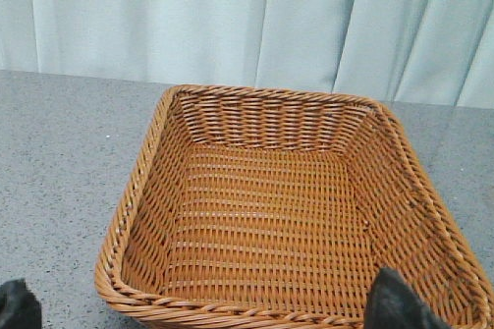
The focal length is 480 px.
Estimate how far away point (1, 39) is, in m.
0.682
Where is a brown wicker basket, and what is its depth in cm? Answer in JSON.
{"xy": [147, 305], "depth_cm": 26.2}
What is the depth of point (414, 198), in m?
0.390
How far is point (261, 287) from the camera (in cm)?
36.3
